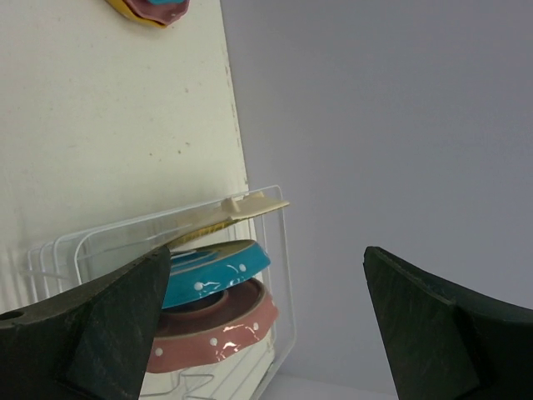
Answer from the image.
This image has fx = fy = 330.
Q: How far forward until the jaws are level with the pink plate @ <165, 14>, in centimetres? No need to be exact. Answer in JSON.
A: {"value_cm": 42}
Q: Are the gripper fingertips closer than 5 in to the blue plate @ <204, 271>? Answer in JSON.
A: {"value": false}
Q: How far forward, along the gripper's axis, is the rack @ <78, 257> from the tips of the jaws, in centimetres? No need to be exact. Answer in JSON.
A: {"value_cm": 11}
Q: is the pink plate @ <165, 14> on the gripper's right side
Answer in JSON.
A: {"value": false}
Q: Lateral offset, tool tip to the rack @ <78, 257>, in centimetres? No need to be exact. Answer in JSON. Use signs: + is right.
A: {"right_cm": -21}
